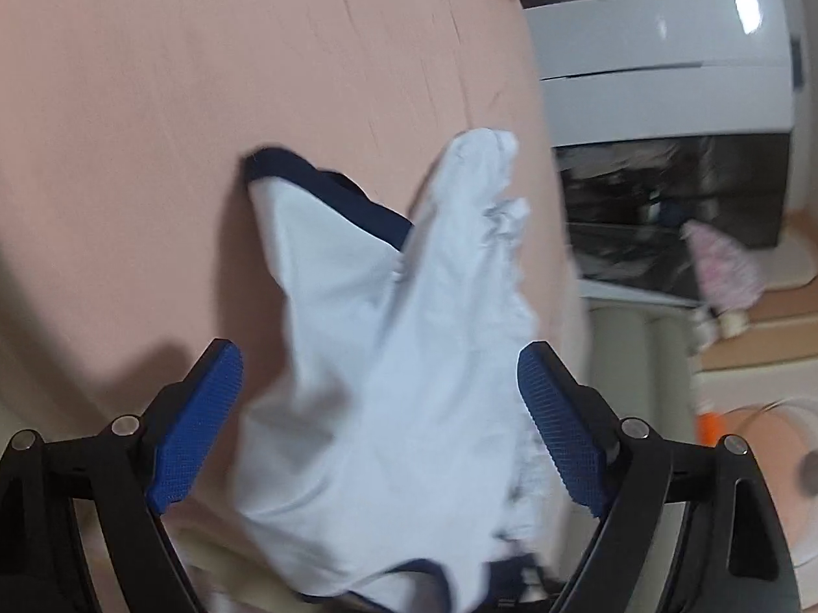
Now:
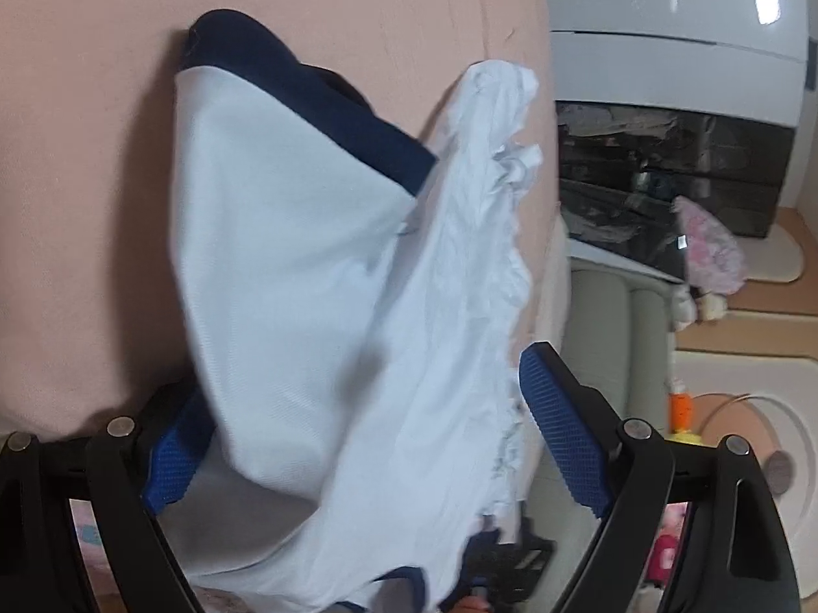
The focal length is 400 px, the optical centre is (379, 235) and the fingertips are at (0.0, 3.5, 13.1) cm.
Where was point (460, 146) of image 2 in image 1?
[443, 210]
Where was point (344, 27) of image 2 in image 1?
[341, 134]
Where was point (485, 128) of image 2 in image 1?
[469, 191]
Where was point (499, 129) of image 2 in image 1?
[484, 189]
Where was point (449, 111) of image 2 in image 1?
[433, 183]
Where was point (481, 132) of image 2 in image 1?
[465, 195]
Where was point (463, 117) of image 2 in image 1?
[445, 186]
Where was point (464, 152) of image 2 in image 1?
[449, 214]
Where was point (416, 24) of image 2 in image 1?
[398, 117]
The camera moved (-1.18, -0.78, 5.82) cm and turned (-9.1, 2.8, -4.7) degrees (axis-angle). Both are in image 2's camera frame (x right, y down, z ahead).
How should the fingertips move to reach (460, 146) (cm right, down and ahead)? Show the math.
In image 1: (443, 210)
Lens distortion: small
Corrected for the turn = (443, 210) rotated by (9.1, -2.8, 4.7) degrees = (429, 150)
Disparity in x = 429 − 460 = -31 px
Pixels from centre = 429 − 379 = 50 px
Depth = (focal length × move right − pixels from centre × move ahead) / disparity = (400 × (-1.18) − 50 × 5.82) / (-31) = (-472 − 291) / (-31) = -763 / (-31) = 24.6 cm
Right of the camera ≈ 5.2 cm
Down from the camera ≈ -5.6 cm
From the fingertips = (right, down, depth) − fingertips = (5.2, -5.6, 24.6) − (0.0, 3.5, 13.1) = (5.2, -9.1, 11.5) cm
Between the fingers? no
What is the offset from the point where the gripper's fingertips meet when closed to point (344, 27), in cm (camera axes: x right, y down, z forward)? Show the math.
In image 1: (341, 134)
Lens distortion: too large to triangulate
Depth by eye ≈ 14.3 cm
Right of the camera ≈ -1.4 cm
Down from the camera ≈ -8.2 cm
From the fingertips = (right, down, depth) − fingertips = (-1.4, -8.2, 14.3) − (0.0, 3.5, 13.1) = (-1.4, -11.7, 1.2) cm
Between the fingers? no
